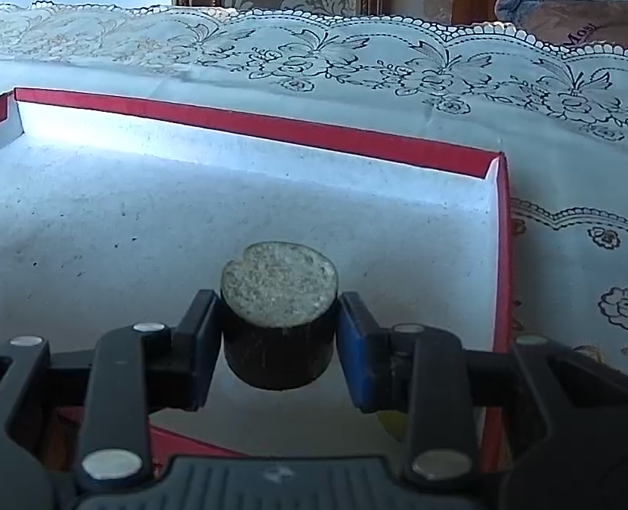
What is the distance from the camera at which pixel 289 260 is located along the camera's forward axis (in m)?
0.145

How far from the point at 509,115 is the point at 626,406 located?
35.4cm

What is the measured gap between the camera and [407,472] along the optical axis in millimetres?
62

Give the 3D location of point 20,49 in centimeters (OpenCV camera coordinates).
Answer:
(-31.4, -21.1, 51.2)

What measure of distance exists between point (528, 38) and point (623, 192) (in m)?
0.279

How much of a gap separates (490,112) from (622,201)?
131mm

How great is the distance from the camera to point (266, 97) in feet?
1.291

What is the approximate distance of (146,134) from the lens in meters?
0.321

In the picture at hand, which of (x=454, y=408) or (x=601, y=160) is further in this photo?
(x=601, y=160)

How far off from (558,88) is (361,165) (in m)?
0.260

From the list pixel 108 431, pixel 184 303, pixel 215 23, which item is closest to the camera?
pixel 108 431

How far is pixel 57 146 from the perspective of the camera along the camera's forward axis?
0.332 metres

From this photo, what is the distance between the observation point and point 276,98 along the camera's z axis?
0.391 metres

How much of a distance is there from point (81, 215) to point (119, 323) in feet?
0.281

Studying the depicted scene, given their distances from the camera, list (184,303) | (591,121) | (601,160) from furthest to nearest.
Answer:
(591,121)
(601,160)
(184,303)

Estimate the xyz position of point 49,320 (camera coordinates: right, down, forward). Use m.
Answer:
(-0.109, 0.031, 0.217)

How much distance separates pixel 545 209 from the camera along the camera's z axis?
29.0 cm

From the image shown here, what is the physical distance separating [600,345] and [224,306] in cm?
16.1

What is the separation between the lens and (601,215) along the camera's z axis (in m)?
0.284

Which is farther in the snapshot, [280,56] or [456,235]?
[280,56]

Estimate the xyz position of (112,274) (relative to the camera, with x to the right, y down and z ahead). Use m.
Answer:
(-0.090, 0.011, 0.242)

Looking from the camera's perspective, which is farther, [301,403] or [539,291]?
[539,291]

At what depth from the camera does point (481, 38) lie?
517 millimetres
